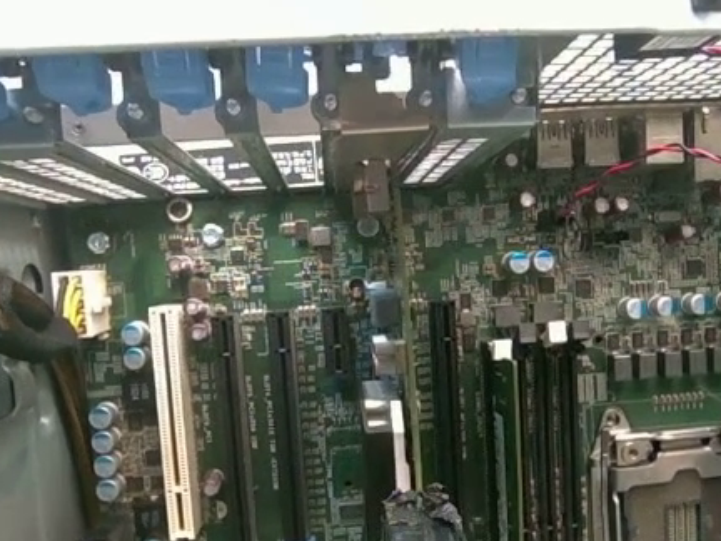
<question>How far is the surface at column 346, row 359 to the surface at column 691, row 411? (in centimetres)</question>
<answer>around 14.2 cm</answer>
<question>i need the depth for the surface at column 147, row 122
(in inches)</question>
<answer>around 5.6 in</answer>
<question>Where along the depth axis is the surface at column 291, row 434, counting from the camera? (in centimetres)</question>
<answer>around 25.0 cm</answer>
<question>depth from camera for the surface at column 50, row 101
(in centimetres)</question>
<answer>around 14.0 cm</answer>
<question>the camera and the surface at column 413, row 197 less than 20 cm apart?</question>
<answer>no</answer>
